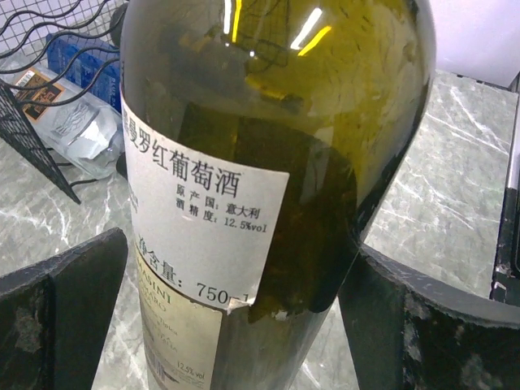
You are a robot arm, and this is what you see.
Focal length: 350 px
end effector tip to the wine bottle at <275, 87> distance (centimetres) ... 10
